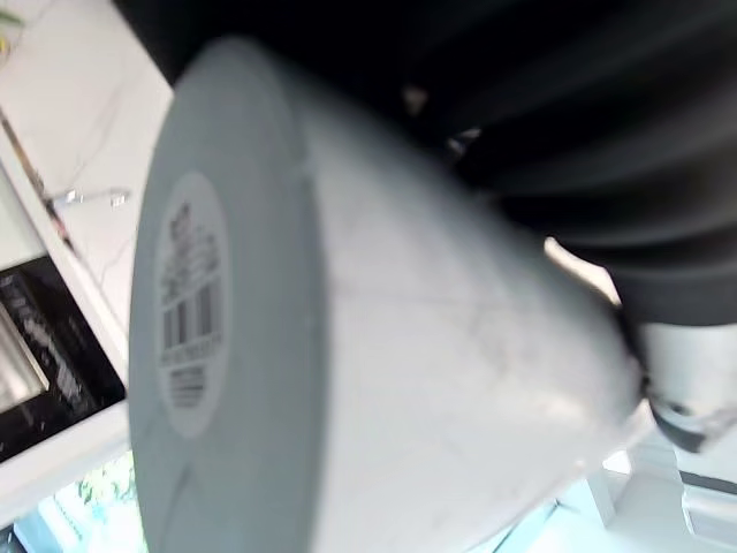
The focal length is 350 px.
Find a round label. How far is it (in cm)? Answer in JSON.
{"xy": [192, 264], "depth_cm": 6.6}
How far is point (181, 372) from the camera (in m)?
0.068
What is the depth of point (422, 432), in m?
0.051
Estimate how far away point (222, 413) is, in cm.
5.8
